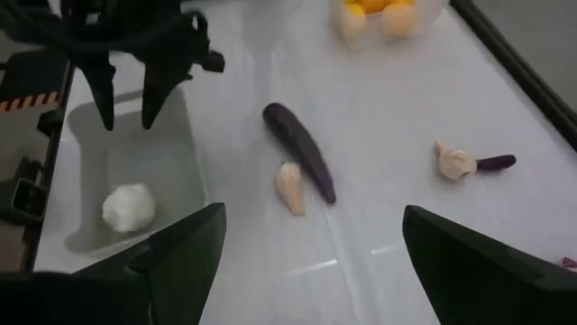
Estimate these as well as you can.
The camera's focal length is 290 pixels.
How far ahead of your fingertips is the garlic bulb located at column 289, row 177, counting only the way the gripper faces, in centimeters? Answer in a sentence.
The remaining forward travel before the fingers are even with the garlic bulb located at column 289, row 177 is 23.5 cm.
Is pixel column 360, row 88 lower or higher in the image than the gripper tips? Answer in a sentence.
Pixel column 360, row 88 is higher in the image.
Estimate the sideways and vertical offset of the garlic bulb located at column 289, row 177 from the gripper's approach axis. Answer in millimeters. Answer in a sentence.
The in-plane displacement from the gripper axis to the garlic bulb located at column 289, row 177 amounts to 11 mm left and 85 mm down.
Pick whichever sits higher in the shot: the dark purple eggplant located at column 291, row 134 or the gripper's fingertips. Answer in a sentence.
The dark purple eggplant located at column 291, row 134 is higher in the shot.
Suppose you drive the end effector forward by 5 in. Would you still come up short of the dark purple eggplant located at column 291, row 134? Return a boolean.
true
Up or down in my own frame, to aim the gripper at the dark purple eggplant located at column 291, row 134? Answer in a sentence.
In gripper coordinates, the vertical direction toward the dark purple eggplant located at column 291, row 134 is down.
